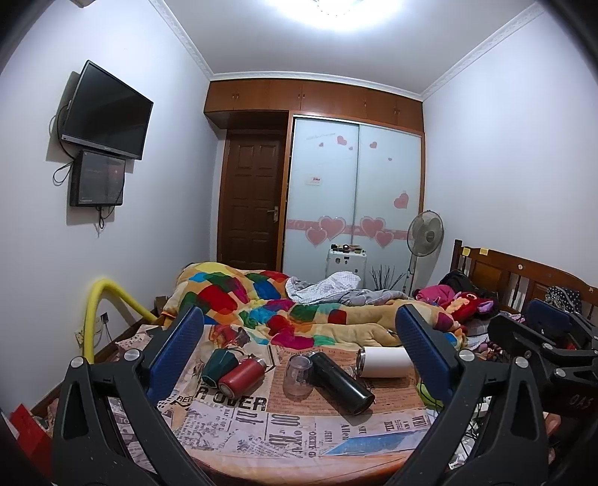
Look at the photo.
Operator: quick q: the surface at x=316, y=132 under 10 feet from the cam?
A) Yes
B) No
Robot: A)
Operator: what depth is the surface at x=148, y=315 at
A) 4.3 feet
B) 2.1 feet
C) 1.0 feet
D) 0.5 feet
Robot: A)
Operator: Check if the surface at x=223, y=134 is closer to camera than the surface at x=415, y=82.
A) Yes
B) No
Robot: B)
